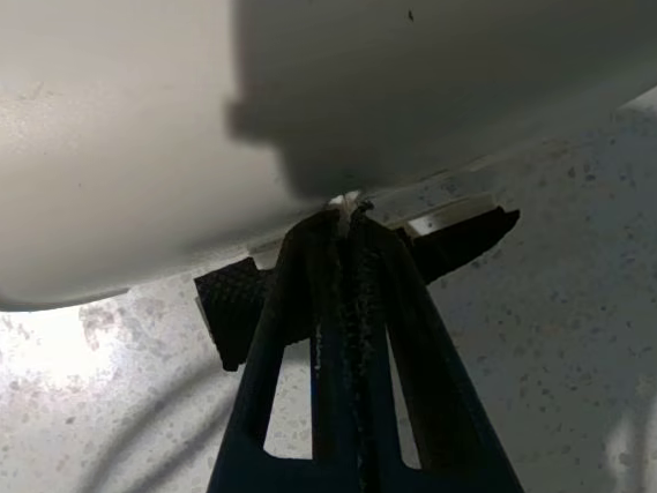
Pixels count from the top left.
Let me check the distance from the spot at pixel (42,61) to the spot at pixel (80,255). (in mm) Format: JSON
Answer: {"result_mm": 25}
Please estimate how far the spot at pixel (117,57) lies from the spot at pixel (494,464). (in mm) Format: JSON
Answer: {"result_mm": 63}
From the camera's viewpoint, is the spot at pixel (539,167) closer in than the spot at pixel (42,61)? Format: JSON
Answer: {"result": false}
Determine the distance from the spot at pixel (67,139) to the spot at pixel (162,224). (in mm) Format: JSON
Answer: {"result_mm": 16}
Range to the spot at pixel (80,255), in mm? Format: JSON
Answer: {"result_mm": 95}
